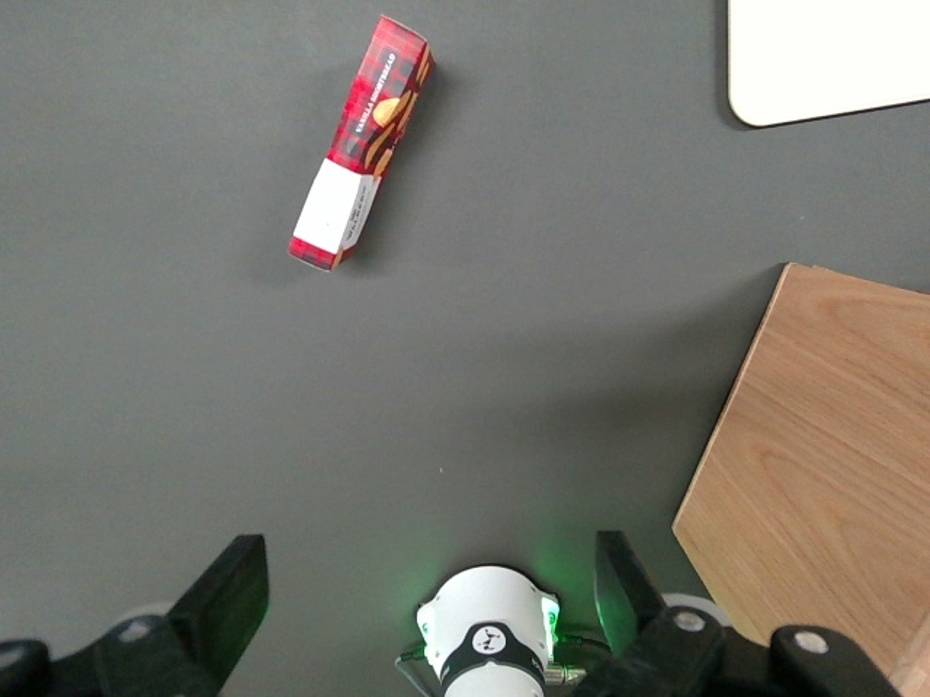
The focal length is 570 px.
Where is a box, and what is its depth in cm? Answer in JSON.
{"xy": [398, 61], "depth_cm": 45.6}
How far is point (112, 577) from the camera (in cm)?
72.5
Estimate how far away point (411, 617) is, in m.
0.756
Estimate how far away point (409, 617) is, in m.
0.756
